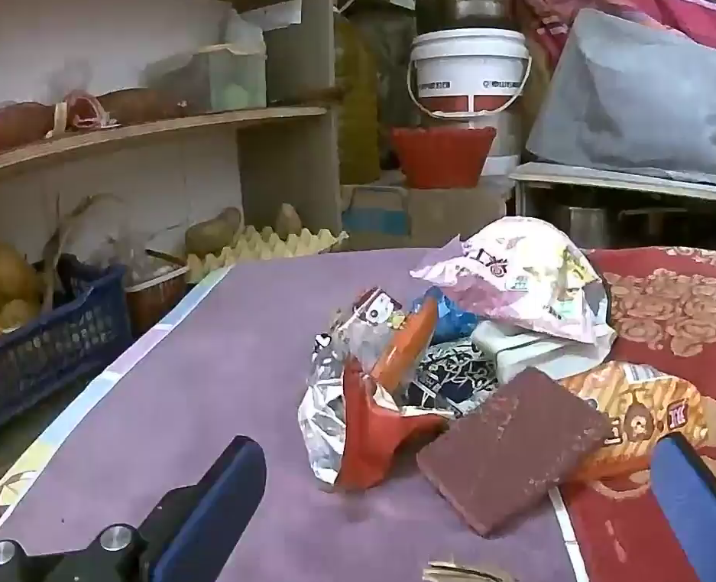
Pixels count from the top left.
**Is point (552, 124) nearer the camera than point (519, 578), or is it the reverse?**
point (519, 578)

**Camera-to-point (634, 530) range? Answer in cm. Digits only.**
17.4

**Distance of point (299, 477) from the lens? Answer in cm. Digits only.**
25.1

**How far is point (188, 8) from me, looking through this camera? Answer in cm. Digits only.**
80.7

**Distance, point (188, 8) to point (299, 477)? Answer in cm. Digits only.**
94.0

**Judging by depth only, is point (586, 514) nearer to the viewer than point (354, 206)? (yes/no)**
Yes

